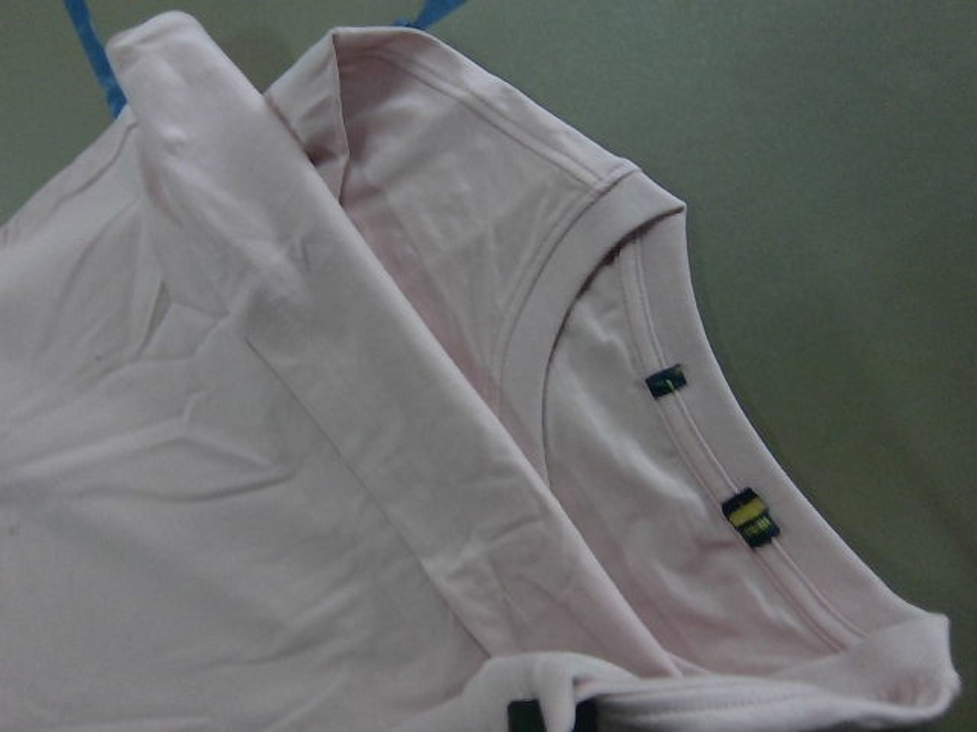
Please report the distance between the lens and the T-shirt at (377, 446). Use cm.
Close to 25.8 cm.
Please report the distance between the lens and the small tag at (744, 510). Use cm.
Close to 23.0 cm.
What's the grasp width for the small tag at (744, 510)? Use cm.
About 1.2 cm, judging by the image.
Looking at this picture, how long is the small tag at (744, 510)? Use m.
Around 0.017 m long.
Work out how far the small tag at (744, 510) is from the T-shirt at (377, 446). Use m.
About 0.128 m, straight-line.
